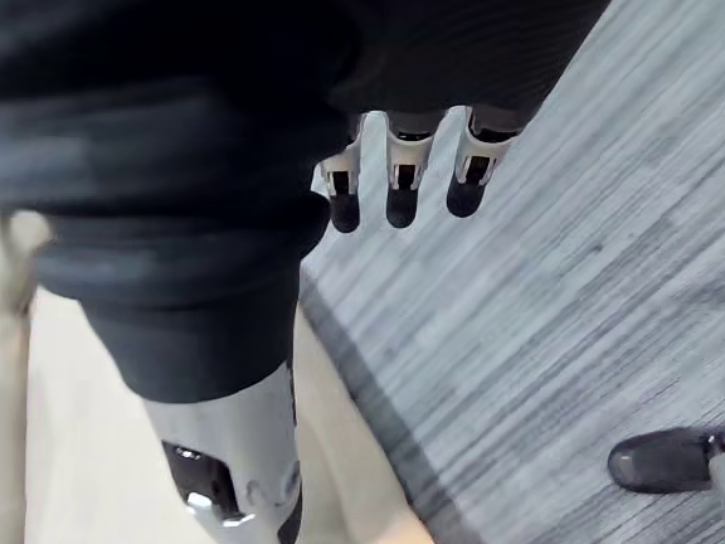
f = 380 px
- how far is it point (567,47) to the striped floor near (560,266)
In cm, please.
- about 59.1 cm
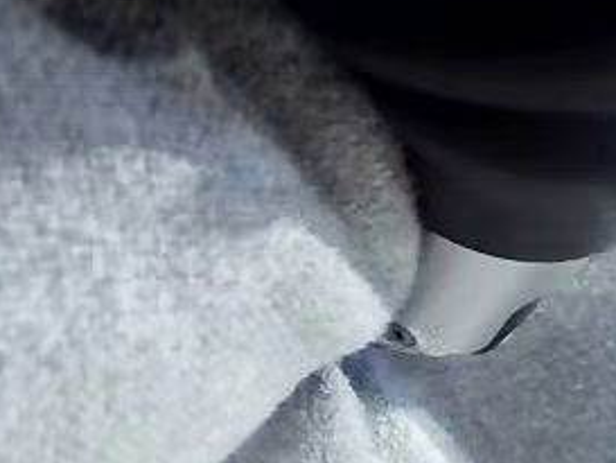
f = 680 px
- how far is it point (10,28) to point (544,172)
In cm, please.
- about 5.8 cm
